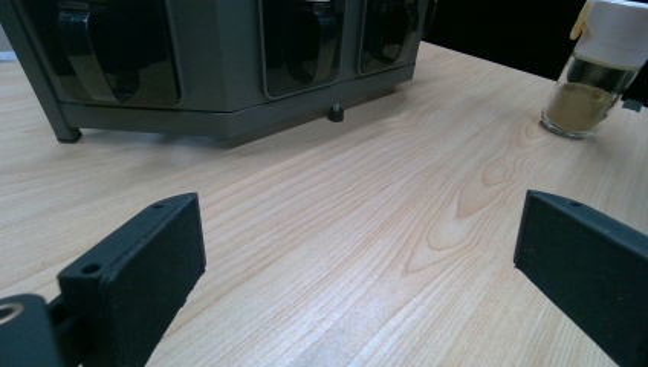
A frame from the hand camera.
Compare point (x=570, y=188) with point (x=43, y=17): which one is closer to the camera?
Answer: Closer: point (x=43, y=17)
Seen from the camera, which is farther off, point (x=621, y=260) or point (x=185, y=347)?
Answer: Point (x=185, y=347), by depth.
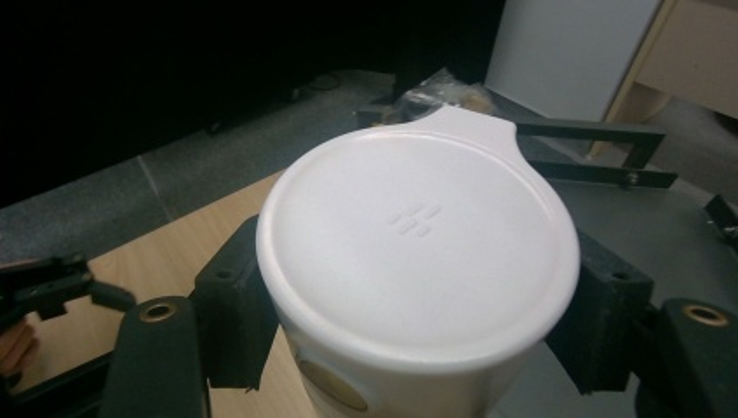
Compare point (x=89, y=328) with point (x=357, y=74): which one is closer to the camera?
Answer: Closer: point (x=89, y=328)
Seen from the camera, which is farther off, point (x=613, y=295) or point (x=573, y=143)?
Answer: Point (x=573, y=143), by depth.
